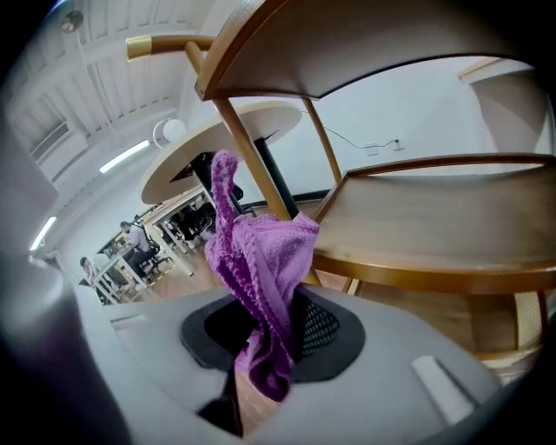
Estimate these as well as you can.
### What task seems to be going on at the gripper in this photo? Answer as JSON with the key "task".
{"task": "holding a purple cloth"}

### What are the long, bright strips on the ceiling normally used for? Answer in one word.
Lighting

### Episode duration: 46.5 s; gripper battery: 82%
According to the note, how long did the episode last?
46.5 s

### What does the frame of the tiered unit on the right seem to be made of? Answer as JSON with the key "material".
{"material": "wood"}

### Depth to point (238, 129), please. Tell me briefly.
Maybe 122 millimeters.

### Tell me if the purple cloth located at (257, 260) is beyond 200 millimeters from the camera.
No

